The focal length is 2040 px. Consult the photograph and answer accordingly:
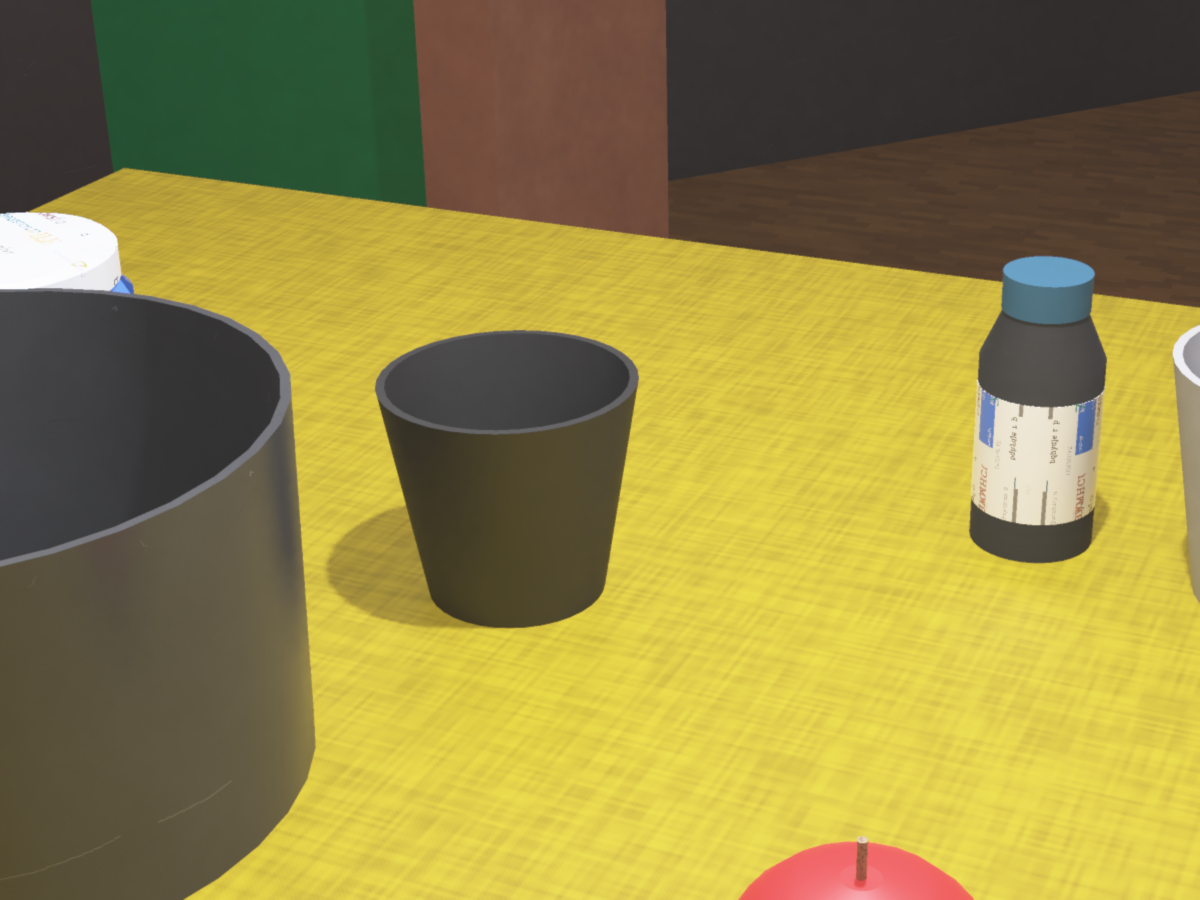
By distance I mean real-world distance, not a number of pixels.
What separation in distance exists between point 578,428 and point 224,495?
0.489 ft

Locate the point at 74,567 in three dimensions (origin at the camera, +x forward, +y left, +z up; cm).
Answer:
(49.2, 12.6, -2.8)

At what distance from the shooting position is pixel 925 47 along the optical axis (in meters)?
3.816

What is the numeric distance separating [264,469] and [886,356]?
402mm

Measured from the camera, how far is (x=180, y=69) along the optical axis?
10.213 ft

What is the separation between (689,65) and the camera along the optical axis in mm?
3618

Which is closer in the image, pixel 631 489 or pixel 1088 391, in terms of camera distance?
pixel 1088 391

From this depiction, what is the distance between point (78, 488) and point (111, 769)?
179 millimetres

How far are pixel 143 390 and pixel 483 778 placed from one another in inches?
6.71

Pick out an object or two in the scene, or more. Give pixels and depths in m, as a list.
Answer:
- bottle (1038,416): 0.686 m

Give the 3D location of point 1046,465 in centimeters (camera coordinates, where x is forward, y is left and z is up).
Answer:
(69.3, -15.1, -0.5)

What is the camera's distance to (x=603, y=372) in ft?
2.285

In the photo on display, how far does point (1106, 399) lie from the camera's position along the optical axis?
83.4 cm

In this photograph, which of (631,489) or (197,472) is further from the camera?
(631,489)

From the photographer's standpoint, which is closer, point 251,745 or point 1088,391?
point 251,745

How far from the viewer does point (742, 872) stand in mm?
555

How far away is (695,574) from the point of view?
2.324ft

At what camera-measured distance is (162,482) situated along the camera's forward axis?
667 mm
